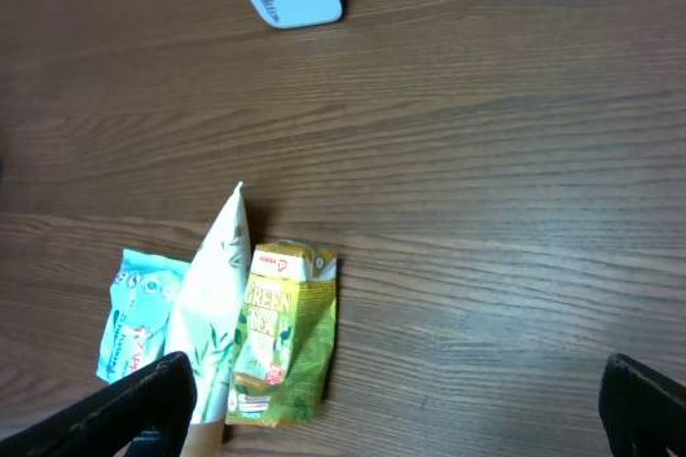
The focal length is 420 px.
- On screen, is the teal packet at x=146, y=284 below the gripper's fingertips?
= No
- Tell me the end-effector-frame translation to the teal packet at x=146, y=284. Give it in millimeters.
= 219 left, 130 down, 237 forward
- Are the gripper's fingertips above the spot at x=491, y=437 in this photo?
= Yes
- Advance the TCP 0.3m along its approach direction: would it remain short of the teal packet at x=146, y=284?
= No
